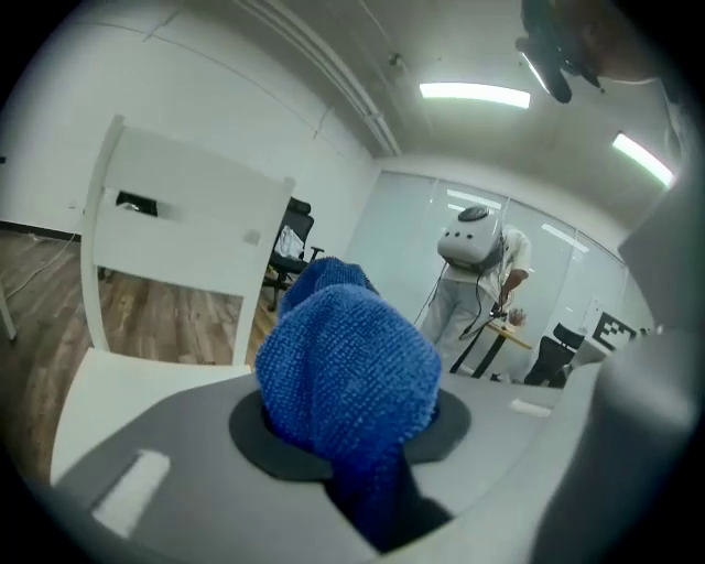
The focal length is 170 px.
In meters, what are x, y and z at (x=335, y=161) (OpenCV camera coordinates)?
(-0.215, -1.899, 2.352)

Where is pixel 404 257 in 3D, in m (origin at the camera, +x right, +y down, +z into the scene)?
(0.894, -0.342, 2.555)

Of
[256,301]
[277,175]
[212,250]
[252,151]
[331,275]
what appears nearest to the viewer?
[331,275]

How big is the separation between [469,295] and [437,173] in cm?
248.1

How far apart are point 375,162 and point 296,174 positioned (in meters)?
1.81

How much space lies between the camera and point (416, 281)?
7.904 ft

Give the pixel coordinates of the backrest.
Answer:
[186, 231]

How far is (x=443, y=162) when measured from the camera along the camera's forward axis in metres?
2.19

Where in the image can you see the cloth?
[346,370]

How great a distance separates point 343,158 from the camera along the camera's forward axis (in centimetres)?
241.5

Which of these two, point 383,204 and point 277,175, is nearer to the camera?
point 277,175

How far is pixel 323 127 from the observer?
6.404 feet

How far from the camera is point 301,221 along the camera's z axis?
1.92m

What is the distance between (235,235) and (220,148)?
206.7 cm

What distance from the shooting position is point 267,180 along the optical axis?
0.831ft

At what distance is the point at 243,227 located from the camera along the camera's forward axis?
261 millimetres

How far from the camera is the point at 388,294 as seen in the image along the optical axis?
262.6 centimetres

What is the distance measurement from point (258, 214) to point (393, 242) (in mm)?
2635

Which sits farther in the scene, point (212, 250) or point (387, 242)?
point (387, 242)
